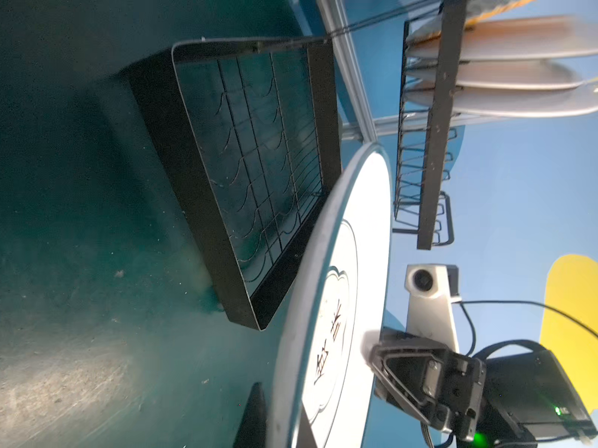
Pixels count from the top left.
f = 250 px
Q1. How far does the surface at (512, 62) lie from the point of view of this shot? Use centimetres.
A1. Around 29.9 centimetres.

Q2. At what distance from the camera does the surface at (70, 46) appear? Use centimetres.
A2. Around 17.4 centimetres.

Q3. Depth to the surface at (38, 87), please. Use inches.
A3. Around 6.2 inches.

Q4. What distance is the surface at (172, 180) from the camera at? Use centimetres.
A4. Around 22.4 centimetres.

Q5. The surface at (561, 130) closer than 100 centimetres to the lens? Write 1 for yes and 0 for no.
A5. 1

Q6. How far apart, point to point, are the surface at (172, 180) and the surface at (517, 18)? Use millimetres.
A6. Around 376 millimetres.

